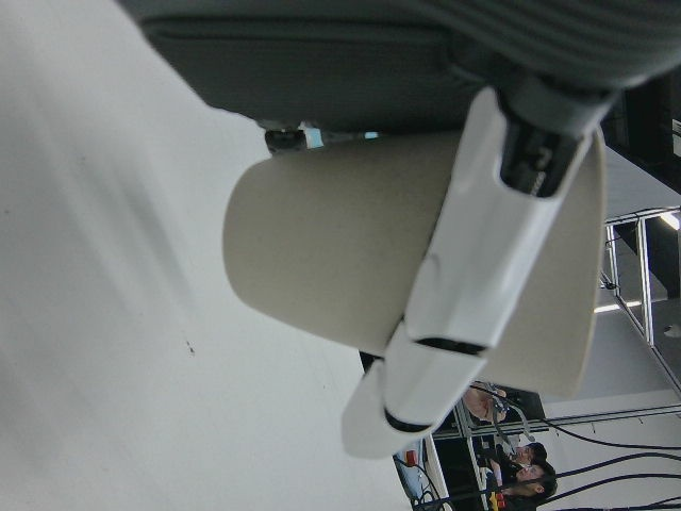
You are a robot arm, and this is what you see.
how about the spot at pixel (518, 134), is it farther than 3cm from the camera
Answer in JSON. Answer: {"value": true}
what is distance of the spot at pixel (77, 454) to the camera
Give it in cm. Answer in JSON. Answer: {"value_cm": 21.9}
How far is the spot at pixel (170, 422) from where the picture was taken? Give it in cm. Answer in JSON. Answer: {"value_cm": 28.2}
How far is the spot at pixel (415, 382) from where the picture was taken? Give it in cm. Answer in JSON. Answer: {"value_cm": 9.4}
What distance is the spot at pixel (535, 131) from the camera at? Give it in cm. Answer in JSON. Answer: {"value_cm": 6.8}
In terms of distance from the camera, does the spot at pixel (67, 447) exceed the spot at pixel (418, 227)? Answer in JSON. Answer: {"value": true}
